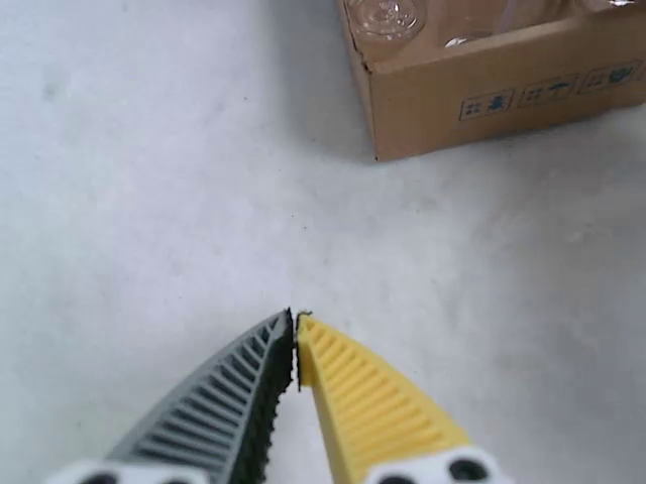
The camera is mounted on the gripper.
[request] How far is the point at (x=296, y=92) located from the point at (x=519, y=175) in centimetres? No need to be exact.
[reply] approximately 11 cm
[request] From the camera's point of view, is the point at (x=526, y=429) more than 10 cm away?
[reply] yes
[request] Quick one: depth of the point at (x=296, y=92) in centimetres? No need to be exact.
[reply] approximately 23 cm
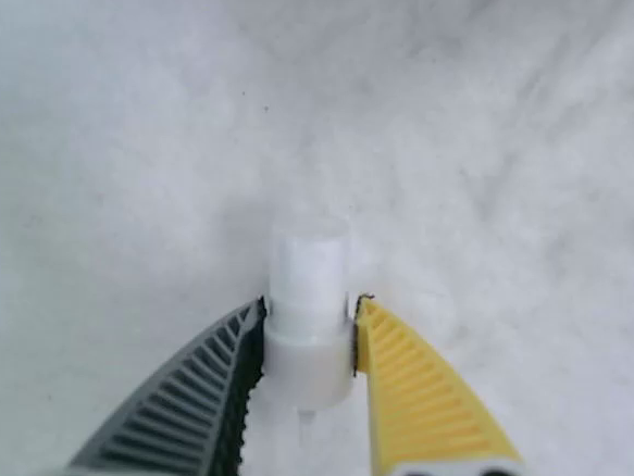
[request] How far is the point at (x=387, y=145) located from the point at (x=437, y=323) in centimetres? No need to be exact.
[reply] approximately 5 cm
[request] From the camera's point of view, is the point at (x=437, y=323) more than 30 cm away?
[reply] no
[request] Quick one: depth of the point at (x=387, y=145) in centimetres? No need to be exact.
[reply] approximately 14 cm
